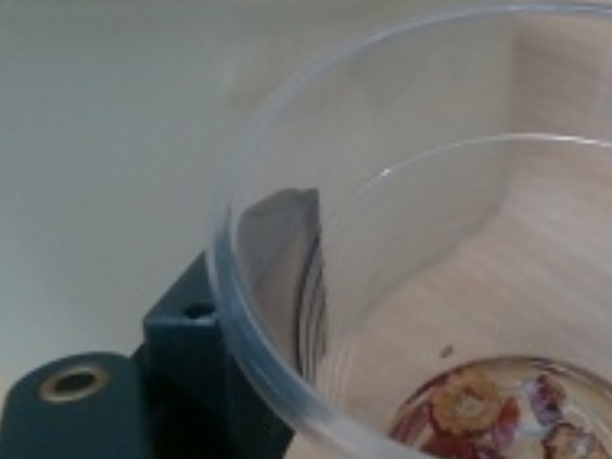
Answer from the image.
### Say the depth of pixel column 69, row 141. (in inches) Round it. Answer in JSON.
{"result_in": 5}

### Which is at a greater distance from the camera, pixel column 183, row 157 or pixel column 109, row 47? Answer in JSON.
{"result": "pixel column 183, row 157"}

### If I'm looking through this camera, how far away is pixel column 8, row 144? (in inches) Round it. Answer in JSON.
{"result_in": 5}

